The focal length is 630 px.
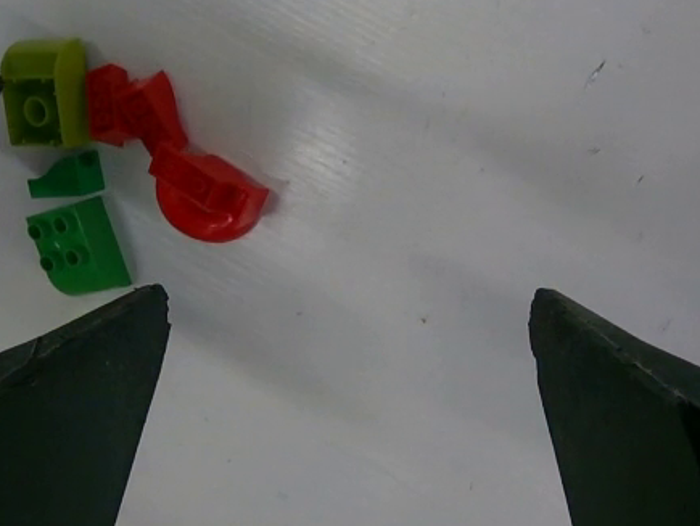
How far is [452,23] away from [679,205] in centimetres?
10.9

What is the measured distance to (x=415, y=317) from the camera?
278mm

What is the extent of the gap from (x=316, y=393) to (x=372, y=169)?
11.4cm

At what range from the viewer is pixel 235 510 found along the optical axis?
0.350 m

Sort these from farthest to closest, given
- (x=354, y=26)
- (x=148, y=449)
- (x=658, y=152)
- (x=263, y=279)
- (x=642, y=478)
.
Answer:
(x=148, y=449) > (x=263, y=279) > (x=354, y=26) > (x=658, y=152) > (x=642, y=478)

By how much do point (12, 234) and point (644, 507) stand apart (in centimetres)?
33.7

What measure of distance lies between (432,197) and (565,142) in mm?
57

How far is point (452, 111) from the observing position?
0.801 ft

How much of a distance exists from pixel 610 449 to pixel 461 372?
18.2cm

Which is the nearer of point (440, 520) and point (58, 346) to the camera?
point (58, 346)

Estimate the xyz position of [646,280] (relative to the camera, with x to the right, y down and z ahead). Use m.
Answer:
(0.115, 0.007, 0.241)

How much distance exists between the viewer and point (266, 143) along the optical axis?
10.80 inches

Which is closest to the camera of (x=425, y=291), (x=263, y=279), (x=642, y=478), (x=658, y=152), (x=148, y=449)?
(x=642, y=478)

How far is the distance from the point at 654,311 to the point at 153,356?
0.191 m

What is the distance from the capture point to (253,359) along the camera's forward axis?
0.314 metres

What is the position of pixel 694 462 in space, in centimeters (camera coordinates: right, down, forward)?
(4.0, 2.3, 7.4)

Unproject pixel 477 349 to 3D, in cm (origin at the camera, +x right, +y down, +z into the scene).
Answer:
(5.5, 3.7, 27.4)

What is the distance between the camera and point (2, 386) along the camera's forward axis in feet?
0.293

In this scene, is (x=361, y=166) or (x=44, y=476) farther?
(x=361, y=166)

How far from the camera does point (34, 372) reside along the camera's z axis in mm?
95

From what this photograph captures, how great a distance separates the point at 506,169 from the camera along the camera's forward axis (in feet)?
0.803

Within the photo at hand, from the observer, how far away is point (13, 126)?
0.287m
